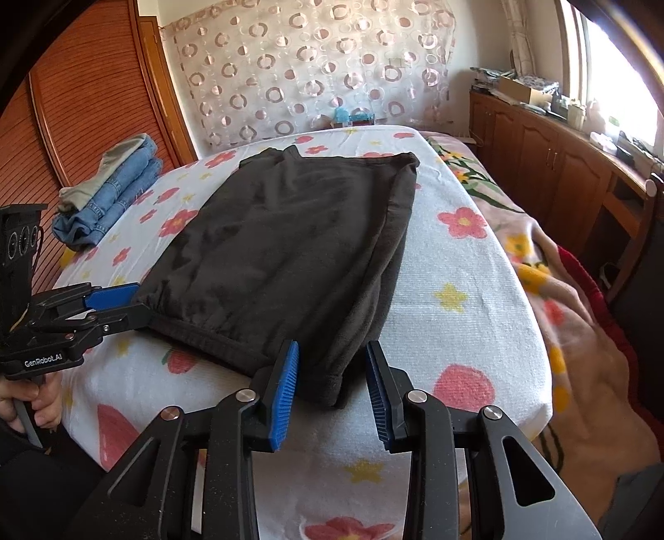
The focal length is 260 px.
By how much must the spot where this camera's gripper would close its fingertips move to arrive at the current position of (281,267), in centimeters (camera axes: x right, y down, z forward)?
(-3.4, -4.9, 4.8)

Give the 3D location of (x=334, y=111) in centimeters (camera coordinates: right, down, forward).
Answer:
(4.2, -148.2, 189.1)

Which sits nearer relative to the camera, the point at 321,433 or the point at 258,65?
the point at 321,433

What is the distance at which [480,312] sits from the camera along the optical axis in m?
0.133

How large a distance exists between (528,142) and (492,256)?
1629 millimetres

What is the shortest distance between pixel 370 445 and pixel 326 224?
0.151m

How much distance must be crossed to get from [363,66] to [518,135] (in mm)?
1307

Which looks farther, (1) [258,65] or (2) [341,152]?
(1) [258,65]

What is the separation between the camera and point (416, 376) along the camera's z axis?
0.391 ft

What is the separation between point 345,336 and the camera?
126 millimetres

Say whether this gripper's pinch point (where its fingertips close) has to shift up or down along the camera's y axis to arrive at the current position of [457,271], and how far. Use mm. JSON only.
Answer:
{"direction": "up", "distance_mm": 46}

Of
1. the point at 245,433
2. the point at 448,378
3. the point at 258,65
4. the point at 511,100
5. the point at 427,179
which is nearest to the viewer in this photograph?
the point at 245,433

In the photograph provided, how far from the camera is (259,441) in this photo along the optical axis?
64 millimetres

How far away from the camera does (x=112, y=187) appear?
0.353 meters

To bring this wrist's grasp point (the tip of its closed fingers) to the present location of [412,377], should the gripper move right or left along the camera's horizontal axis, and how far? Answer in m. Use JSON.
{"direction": "right", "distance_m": 0.039}

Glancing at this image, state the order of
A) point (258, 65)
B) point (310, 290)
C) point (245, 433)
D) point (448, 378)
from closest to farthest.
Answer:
point (245, 433), point (448, 378), point (310, 290), point (258, 65)

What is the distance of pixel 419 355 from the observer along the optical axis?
0.414 feet

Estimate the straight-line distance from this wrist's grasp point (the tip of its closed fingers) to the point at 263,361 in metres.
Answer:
0.037

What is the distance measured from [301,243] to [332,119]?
2.226 meters

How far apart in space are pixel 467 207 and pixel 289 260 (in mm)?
156

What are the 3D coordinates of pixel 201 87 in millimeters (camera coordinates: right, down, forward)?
(-1131, -1749, 1635)

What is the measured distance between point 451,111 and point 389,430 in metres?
2.529

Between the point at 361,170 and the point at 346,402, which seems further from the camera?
the point at 361,170

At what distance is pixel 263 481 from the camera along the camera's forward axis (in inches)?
3.84

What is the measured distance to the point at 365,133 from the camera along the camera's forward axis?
0.366m

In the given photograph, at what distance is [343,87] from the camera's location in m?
1.734

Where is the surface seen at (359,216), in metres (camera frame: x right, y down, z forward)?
(0.023, -0.054, 0.199)
